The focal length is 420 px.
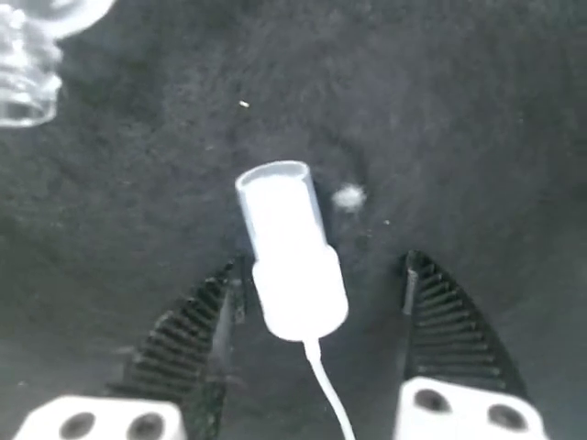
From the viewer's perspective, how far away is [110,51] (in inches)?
3.75

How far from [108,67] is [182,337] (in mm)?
65

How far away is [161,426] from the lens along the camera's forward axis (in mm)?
75

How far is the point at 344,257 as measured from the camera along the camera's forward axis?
123 millimetres

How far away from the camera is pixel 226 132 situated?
10.4 cm

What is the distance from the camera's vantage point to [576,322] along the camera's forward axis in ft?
0.46

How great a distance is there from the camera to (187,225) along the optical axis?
11.6cm

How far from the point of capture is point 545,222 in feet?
0.40

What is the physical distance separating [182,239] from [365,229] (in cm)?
5.2

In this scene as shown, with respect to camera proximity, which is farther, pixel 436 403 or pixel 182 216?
pixel 182 216

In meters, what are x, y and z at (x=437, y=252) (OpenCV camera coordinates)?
(0.044, 0.011, 0.124)

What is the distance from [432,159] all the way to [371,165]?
0.02m

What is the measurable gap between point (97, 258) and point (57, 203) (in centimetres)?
1.9

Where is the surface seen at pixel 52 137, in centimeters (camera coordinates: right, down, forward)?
(-5.8, -1.9, 10.3)

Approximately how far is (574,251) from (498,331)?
0.04 metres

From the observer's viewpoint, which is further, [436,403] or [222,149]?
[222,149]

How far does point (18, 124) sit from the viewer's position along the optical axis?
0.10 metres

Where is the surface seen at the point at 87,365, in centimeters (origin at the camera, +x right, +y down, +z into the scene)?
(-6.7, 5.0, 13.8)

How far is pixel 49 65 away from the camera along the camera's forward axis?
95 millimetres

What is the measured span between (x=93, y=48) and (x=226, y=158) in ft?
0.13
